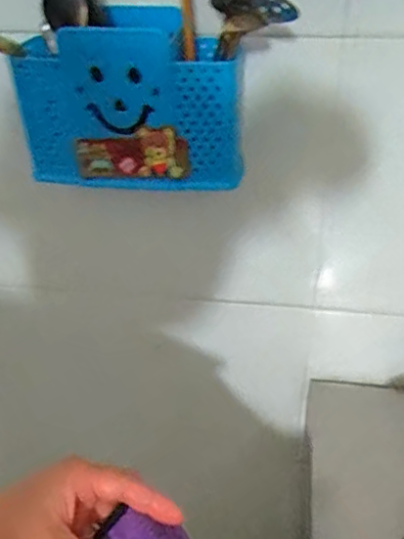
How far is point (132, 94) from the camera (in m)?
0.43
